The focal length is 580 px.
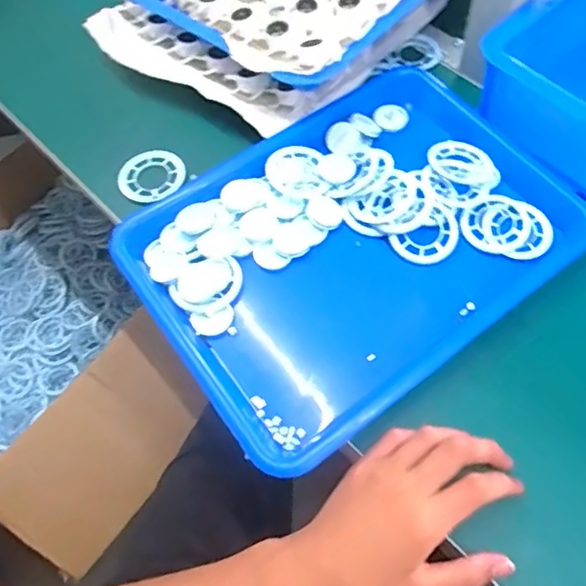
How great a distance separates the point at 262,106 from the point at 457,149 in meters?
0.185

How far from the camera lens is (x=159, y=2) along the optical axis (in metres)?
0.577

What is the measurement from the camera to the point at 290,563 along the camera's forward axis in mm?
370

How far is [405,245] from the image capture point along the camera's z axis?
1.560 ft

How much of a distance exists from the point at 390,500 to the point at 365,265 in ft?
0.620

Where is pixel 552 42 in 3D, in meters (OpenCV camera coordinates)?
(0.245, -0.237, 0.521)

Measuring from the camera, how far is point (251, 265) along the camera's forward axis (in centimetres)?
48.3

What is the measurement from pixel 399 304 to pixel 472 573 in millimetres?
196

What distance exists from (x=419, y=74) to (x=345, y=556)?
42.5 cm

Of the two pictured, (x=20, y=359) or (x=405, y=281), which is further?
(x=20, y=359)

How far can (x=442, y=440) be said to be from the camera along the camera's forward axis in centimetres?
38.1

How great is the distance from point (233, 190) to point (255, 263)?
74 millimetres

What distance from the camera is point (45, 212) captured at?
41.31 inches

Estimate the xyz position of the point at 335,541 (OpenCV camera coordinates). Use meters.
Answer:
(0.027, 0.154, 0.368)

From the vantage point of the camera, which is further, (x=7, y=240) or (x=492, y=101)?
(x=7, y=240)

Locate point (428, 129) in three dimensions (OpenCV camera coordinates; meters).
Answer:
(0.131, -0.157, 0.546)

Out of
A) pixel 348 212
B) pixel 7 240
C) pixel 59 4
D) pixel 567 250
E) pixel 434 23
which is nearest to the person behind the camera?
pixel 567 250

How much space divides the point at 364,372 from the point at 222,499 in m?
0.258

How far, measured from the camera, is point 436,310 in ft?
1.488

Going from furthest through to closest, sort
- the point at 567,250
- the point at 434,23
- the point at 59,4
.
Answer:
the point at 59,4 > the point at 434,23 > the point at 567,250

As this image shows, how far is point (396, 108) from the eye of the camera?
54.3cm

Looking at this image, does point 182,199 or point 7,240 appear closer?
point 182,199

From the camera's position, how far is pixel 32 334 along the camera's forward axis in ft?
3.208
